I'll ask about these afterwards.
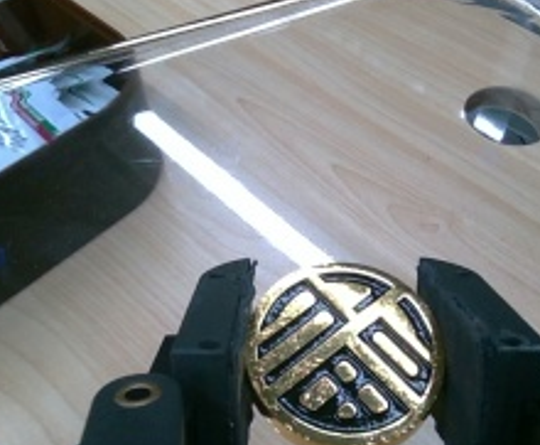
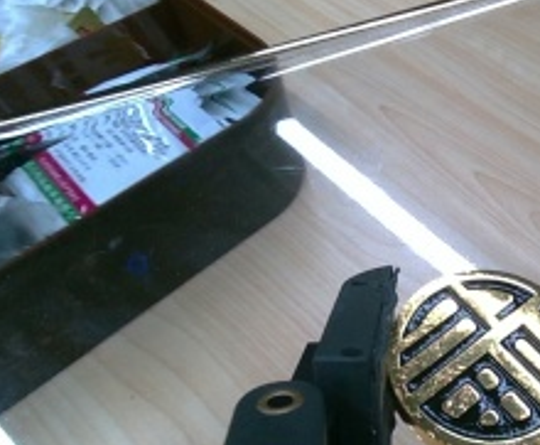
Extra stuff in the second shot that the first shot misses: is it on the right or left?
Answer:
left
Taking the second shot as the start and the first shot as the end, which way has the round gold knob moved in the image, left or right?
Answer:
left
